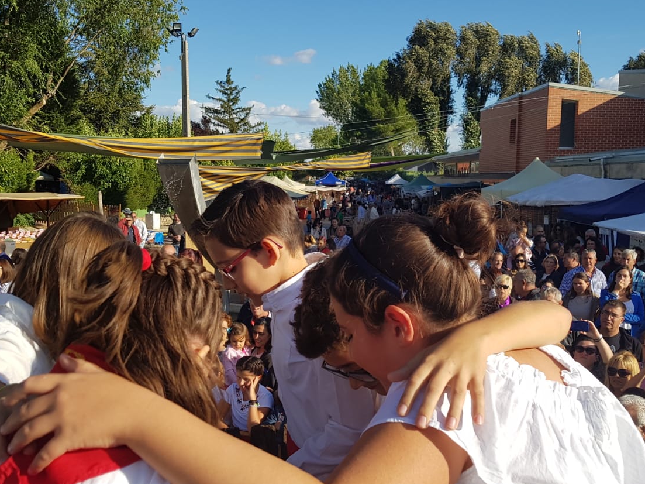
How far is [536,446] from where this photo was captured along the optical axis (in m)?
1.03

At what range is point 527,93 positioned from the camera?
2358cm

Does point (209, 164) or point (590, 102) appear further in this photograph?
point (590, 102)

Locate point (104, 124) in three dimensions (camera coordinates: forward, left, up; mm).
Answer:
(29448, 10163, 5482)

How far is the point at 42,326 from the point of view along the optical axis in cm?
157

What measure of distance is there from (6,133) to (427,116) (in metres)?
47.0

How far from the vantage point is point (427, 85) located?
1977 inches

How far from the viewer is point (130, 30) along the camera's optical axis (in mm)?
27264

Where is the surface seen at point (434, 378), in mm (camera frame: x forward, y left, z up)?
(1004, -184, -224)

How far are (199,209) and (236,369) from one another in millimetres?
2176

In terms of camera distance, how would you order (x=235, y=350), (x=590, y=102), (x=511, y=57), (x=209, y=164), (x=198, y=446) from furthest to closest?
(x=511, y=57) > (x=590, y=102) > (x=209, y=164) > (x=235, y=350) > (x=198, y=446)

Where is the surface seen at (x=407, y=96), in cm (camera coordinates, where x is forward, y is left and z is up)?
(5143, -714, 1206)

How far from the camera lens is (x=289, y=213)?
82.1 inches

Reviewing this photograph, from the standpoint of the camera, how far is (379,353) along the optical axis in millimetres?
1211

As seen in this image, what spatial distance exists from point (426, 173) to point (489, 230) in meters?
42.3

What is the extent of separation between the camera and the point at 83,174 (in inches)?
1113

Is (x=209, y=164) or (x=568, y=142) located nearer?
(x=209, y=164)

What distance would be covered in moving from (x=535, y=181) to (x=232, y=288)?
1513 centimetres

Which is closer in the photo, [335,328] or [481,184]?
[335,328]

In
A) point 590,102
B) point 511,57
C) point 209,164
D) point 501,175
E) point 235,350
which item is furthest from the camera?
point 511,57

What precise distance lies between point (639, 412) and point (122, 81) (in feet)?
95.5

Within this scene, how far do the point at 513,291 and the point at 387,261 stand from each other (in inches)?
256

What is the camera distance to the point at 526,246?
1051 centimetres
